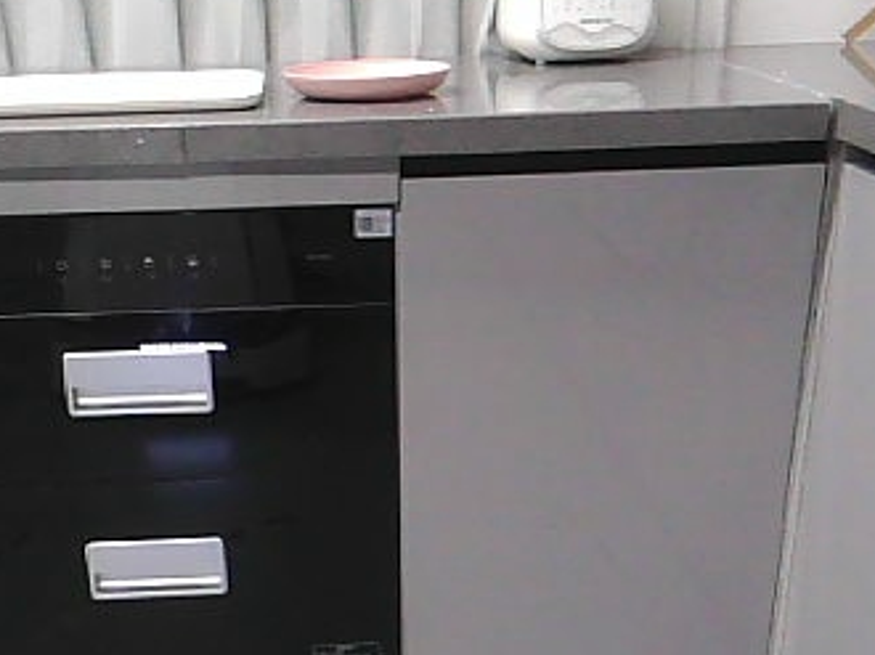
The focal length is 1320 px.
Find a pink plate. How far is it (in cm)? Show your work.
Pixel: (327, 78)
Endpoints: (287, 79), (444, 79)
Span in the image = 444 - 287 = 157 px
True span ≈ 17.7 cm
Distance = focal length * true span / span in the image = 1320 * 17.7 / 157 = 148.8 cm
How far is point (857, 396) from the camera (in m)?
1.37
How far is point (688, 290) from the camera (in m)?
1.46
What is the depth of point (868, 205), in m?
1.32
